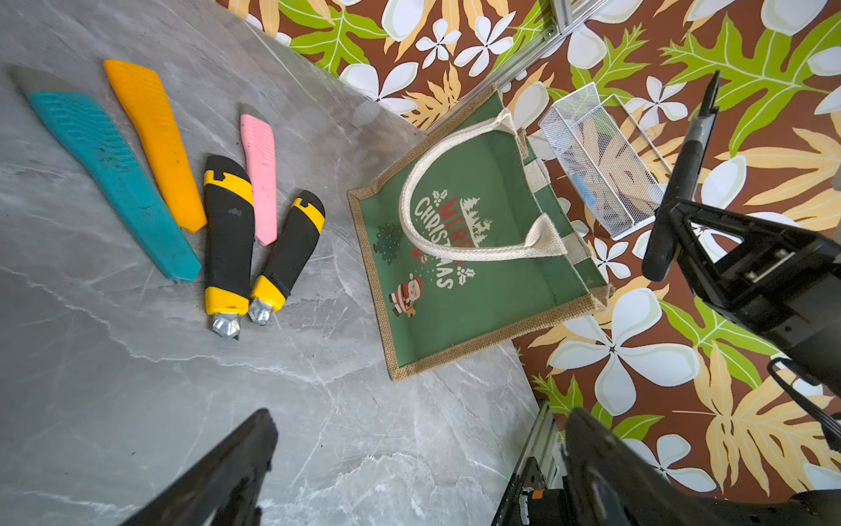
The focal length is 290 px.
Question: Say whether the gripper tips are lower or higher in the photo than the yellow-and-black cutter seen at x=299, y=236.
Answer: lower

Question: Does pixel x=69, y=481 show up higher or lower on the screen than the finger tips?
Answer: lower

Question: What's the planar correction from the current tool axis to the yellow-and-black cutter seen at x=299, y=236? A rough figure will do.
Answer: left: 13 centimetres and down: 3 centimetres

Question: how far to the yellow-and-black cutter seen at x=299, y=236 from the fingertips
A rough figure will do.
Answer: approx. 26 centimetres

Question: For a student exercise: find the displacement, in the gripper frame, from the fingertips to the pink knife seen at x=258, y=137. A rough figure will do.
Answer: left: 17 centimetres, up: 5 centimetres and forward: 28 centimetres

